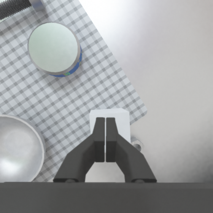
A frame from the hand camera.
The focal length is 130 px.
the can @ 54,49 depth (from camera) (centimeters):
20.9
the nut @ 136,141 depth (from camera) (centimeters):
25.6
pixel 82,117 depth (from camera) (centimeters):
25.8
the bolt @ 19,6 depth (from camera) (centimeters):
21.1
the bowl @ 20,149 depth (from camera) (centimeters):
25.0
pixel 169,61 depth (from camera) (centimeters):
26.4
